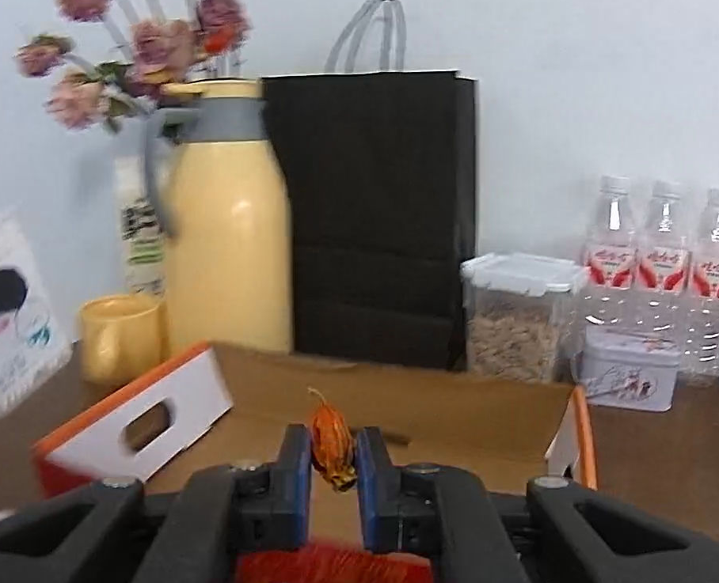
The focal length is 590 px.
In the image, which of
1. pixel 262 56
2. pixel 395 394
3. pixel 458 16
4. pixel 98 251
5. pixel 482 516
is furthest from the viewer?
pixel 98 251

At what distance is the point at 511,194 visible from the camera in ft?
2.25

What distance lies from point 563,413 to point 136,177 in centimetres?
54.8

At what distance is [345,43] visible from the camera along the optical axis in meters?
0.71

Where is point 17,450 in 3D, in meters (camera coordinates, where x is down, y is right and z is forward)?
(0.139, -0.298, 0.440)

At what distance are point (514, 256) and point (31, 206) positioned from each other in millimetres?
892

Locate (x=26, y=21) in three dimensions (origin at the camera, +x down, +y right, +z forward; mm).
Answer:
(-527, -636, 921)

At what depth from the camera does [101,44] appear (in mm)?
858

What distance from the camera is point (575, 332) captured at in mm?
612

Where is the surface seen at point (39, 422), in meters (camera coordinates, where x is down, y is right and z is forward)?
(0.124, -0.303, 0.492)

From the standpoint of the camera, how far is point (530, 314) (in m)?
0.57

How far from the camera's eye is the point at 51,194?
98.0 cm

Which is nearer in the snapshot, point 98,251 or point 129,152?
point 129,152

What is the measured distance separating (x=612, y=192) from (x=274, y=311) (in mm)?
395

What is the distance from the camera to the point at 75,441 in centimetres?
34.9

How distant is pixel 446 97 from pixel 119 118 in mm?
404

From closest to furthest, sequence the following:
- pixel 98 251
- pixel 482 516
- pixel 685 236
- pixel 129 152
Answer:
pixel 482 516 < pixel 685 236 < pixel 129 152 < pixel 98 251

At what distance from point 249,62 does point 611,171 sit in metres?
0.50

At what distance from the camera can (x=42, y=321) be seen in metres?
0.23

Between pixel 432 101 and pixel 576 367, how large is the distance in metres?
0.31

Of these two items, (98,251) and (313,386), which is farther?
(98,251)

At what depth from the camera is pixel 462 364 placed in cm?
66.0

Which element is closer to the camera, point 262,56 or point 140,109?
point 140,109
